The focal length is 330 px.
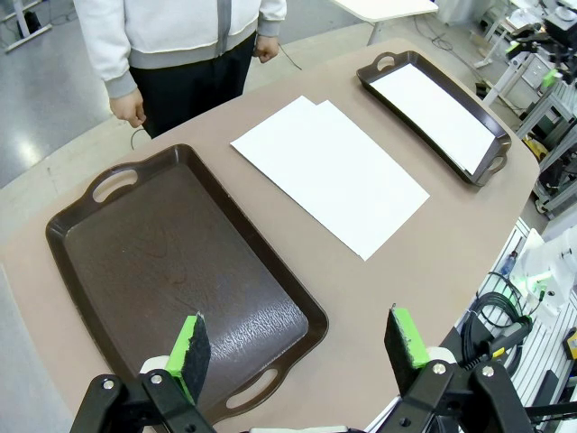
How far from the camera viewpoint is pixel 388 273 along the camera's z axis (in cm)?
51.8

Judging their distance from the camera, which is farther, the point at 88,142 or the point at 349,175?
the point at 88,142

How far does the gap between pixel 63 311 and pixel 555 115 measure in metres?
3.519

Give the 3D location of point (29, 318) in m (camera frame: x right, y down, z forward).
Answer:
(-0.401, 0.151, 0.374)

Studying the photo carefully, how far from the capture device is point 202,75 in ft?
2.298

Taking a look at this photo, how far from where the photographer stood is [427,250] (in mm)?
552

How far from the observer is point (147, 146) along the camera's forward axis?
54.2cm

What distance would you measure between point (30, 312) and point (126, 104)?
0.461 meters

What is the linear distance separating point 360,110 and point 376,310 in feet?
1.403

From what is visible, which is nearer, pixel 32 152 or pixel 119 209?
pixel 119 209

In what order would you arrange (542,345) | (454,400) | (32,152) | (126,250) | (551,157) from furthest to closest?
(551,157), (32,152), (542,345), (126,250), (454,400)

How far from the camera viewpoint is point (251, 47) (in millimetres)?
769

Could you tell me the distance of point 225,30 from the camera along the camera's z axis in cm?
61.9

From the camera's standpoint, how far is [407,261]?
0.535m

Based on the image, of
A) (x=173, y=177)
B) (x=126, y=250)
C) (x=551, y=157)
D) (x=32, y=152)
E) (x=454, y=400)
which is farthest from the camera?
(x=551, y=157)

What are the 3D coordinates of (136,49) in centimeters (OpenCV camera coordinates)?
(-32.2, -36.5, 57.3)

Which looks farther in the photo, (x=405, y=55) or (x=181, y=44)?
(x=405, y=55)

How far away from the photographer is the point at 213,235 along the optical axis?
0.488 m

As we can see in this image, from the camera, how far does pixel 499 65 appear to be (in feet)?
9.220

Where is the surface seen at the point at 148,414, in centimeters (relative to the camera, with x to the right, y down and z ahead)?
(-4.7, 6.4, 8.8)

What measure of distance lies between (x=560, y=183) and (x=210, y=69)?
245.6cm

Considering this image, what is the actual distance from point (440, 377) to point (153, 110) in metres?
0.842

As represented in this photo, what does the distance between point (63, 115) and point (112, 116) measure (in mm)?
352
